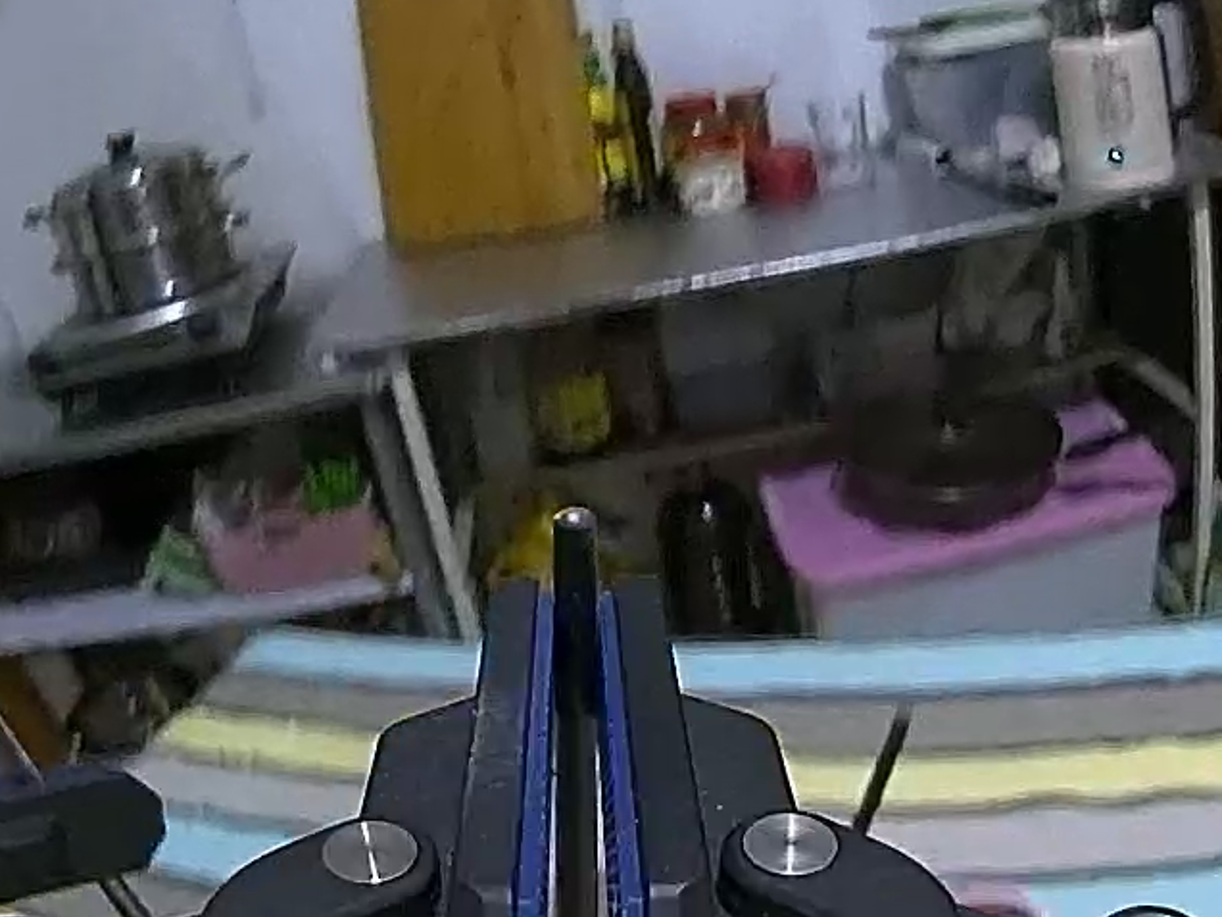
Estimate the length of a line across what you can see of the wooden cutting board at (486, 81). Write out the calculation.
True size ≈ 30.8 cm
Edge pixels: (368, 98), (580, 69)
Apparent size = √((580 − 368)² + (98 − 69)²) = 214 px
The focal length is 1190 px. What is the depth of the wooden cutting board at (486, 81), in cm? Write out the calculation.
Distance from the camera = focal length × true size / apparent size = 1190 × 30.8 / 214 = 171.3 cm
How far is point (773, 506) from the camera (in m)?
1.586
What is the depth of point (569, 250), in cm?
152.6
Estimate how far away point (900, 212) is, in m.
1.393
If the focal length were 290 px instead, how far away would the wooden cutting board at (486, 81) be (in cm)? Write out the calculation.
Distance from the camera = focal length × true size / apparent size = 290 × 30.8 / 214 = 41.7 cm
